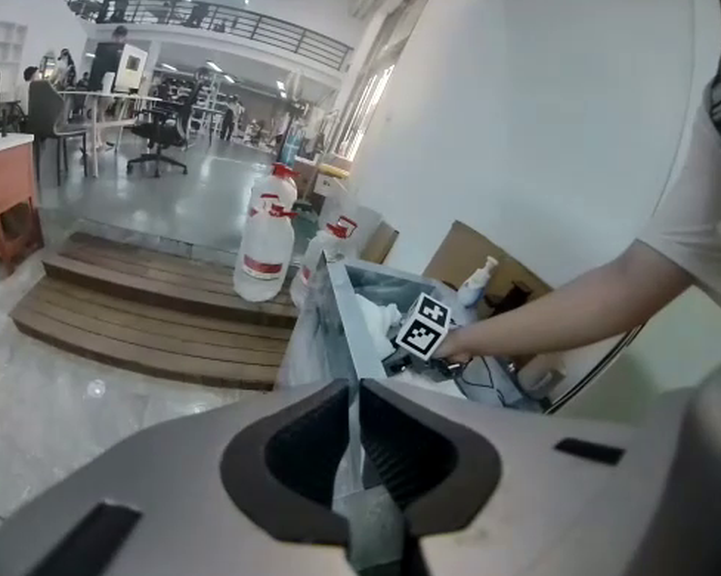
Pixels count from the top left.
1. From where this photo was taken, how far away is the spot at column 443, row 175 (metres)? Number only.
1.000
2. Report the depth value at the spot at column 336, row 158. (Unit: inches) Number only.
98.0
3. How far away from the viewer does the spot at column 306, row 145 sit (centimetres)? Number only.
471.0
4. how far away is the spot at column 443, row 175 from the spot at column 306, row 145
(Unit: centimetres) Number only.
502.9
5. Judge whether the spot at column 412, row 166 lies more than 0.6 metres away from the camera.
yep
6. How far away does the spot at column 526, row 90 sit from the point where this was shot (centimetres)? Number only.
57.8
